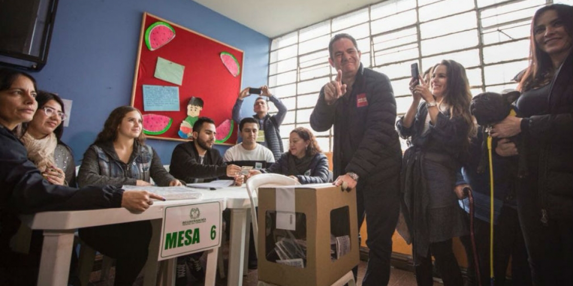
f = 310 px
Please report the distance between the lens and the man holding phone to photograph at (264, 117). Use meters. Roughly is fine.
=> 3.4 metres
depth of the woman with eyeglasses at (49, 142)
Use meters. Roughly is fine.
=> 1.7 metres
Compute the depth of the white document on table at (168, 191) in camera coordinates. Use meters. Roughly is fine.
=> 1.5 metres
